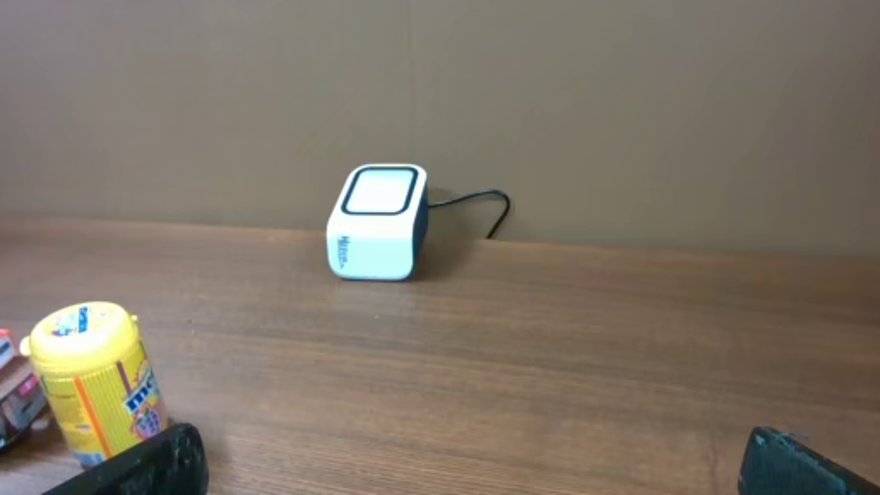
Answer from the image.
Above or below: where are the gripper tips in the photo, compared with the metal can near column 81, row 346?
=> Below.
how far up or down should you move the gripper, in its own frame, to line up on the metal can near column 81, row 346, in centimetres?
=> Down 11.1 centimetres.
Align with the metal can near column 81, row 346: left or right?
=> Left.
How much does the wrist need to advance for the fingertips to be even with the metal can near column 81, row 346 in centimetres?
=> Approx. 19.0 centimetres.
